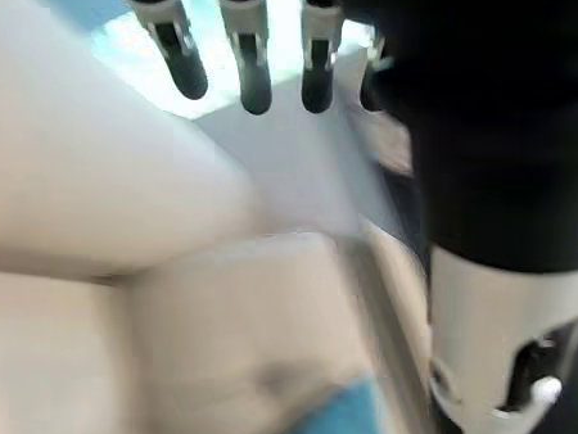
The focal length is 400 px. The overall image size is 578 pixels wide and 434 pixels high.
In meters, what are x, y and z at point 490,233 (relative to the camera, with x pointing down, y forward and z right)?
(0.003, 0.071, 0.036)

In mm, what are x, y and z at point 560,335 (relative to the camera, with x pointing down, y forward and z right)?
(25, 79, 56)

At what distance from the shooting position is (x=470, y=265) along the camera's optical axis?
0.08 meters

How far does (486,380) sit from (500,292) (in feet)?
0.11

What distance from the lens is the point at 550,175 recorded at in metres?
0.06

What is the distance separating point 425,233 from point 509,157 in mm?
26

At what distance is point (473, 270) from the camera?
7.8cm

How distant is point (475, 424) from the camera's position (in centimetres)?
10.7

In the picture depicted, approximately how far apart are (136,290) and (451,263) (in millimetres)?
794

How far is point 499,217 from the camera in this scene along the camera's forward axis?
2.69 inches

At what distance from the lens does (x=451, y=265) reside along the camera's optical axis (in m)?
0.08

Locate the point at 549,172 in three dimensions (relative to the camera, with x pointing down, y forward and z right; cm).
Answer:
(-0.7, 5.9, 3.9)

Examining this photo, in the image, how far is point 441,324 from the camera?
9.3cm

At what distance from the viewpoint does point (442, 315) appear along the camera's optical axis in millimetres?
91

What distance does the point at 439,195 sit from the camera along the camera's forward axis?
2.87 inches

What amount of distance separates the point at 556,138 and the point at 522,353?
0.05m

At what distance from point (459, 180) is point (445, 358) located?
0.05 m
